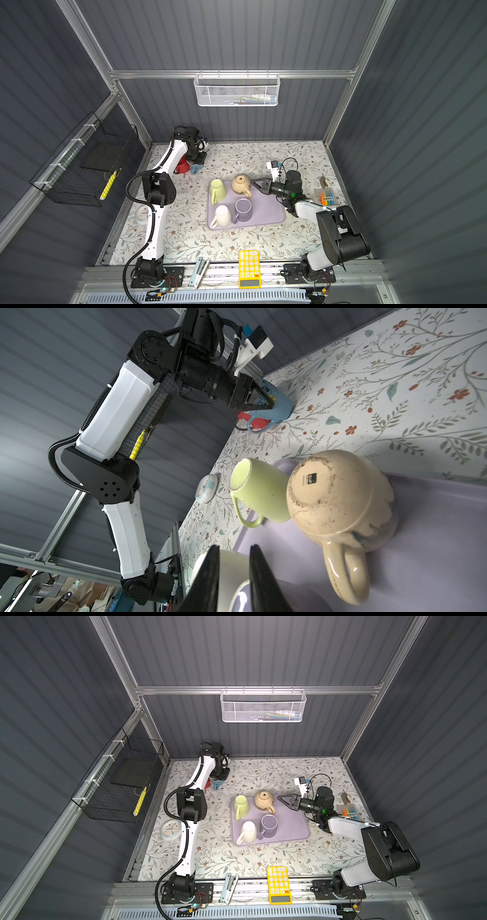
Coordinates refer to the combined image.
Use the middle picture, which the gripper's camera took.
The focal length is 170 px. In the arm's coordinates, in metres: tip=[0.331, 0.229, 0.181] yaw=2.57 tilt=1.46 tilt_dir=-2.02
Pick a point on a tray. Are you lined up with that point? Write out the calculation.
Tray: pixel (434, 545)
Where the gripper would land, going straight down: (343, 601)
Gap right in the image ≈ 0.076 m
Gap up in the image ≈ 0.030 m
Image right, in the arm's axes = (cos(yaw), sin(yaw)) = (cos(2.57), sin(2.57)) = (-0.841, 0.541)
Image up, in the arm's axes = (-sin(yaw), cos(yaw)) = (-0.541, -0.841)
Move = gap right · image right + gap up · image up = 0.076 · (-0.841, 0.541) + 0.030 · (-0.541, -0.841) = (-0.080, 0.016) m
Goal = tip + move = (0.331, 0.229) + (-0.080, 0.016) = (0.251, 0.245) m
Length of the move = √((-0.080)² + 0.016²) = 0.082 m
Lined up (within 0.02 m)? 0.082 ≥ 0.02, so no
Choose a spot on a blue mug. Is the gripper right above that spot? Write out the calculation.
Blue mug: pixel (284, 406)
Where the gripper would land, going straight down: (343, 601)
Gap right in the image ≈ 0.039 m (as if seen from straight overhead; perspective puts the point's pixel left of the landing spot)
Gap up in the image ≈ 0.351 m
Image right, in the arm's axes = (cos(yaw), sin(yaw)) = (cos(2.57), sin(2.57)) = (-0.841, 0.541)
Image up, in the arm's axes = (-sin(yaw), cos(yaw)) = (-0.541, -0.841)
Move = gap right · image right + gap up · image up = 0.039 · (-0.841, 0.541) + 0.351 · (-0.541, -0.841) = (-0.223, -0.274) m
Goal = tip + move = (0.331, 0.229) + (-0.223, -0.274) = (0.108, -0.045) m
Length of the move = √((-0.223)² + (-0.274)²) = 0.353 m
Lined up (within 0.02 m)? 0.353 ≥ 0.02, so no
